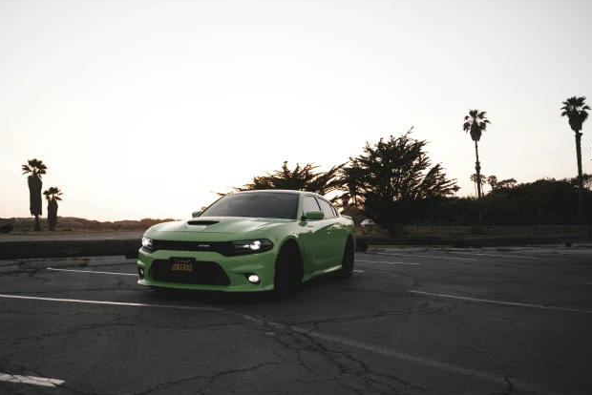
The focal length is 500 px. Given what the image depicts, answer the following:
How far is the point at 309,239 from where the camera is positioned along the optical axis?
768 cm

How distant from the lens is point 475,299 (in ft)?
24.4

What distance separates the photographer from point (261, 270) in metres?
6.37

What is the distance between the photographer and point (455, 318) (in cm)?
595

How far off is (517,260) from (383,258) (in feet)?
11.9

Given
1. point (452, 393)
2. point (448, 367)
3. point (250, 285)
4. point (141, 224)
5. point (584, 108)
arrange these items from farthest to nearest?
point (141, 224)
point (584, 108)
point (250, 285)
point (448, 367)
point (452, 393)

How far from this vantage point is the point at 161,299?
6.74 metres

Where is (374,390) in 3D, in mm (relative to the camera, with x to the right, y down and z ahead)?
(520, 1284, 3329)

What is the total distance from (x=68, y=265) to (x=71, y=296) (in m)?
4.48

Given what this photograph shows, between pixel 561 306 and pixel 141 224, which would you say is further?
pixel 141 224

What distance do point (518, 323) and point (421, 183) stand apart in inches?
1132

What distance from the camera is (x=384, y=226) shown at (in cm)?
3471

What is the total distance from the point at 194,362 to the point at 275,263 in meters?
2.85

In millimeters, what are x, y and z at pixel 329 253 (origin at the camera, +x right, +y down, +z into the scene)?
(571, 959, 8597)

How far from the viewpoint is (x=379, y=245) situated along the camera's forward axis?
22.5 meters

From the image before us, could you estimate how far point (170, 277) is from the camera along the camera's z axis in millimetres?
6393

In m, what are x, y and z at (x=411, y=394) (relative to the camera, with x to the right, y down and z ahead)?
(0.74, 1.28, 3.28)

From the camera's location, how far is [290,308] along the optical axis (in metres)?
6.33

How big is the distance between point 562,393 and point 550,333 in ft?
6.78

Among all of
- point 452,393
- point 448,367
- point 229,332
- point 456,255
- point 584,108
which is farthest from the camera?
point 584,108

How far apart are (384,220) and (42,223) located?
5345cm

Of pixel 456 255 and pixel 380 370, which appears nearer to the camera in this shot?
pixel 380 370

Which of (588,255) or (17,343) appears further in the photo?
(588,255)
